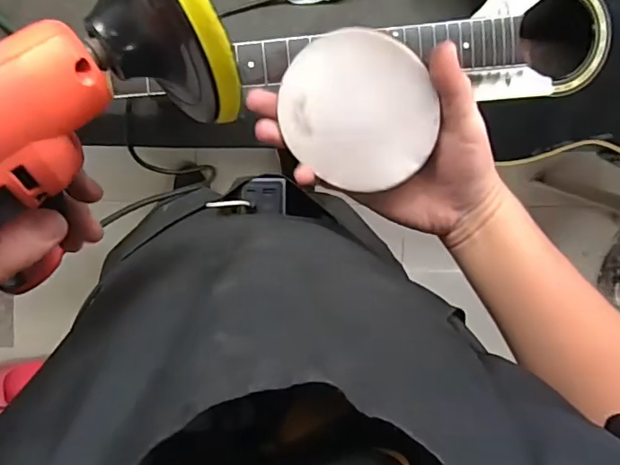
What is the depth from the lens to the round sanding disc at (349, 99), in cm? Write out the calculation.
Opposite edges: (358, 27), (358, 192)
Actual size across the view ≈ 12.4 cm
Apparent size = 192 − 27 = 165 px
Focal length ≈ 530 px
Depth = focal length × actual size / apparent size = 530 × 12.4 / 165 = 39.8 cm
